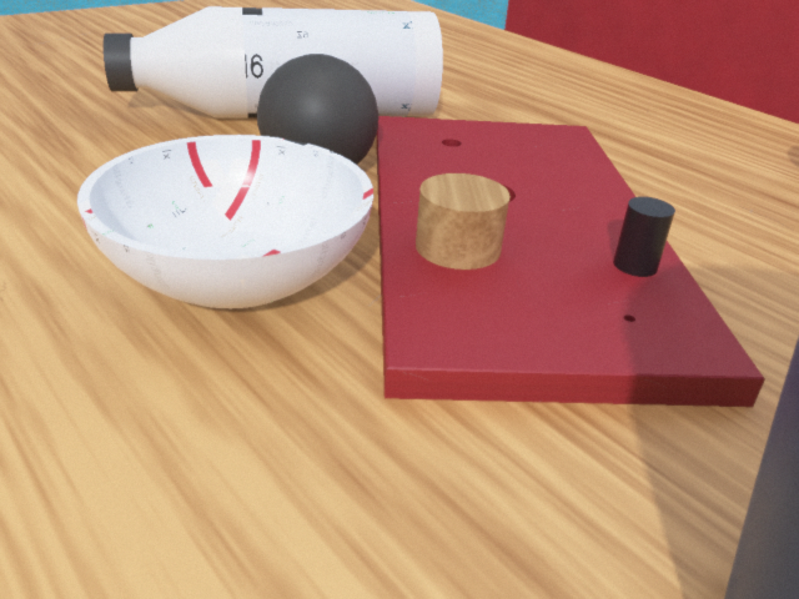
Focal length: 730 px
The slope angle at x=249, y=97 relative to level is 69 deg.
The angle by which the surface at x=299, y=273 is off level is 65 deg.
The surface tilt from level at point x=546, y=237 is 0 deg.
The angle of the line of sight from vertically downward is 57 deg.
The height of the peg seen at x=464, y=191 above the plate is 0.02m.
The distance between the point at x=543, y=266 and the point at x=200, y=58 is 0.22m.
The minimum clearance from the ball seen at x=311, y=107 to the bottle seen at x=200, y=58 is 0.03m.
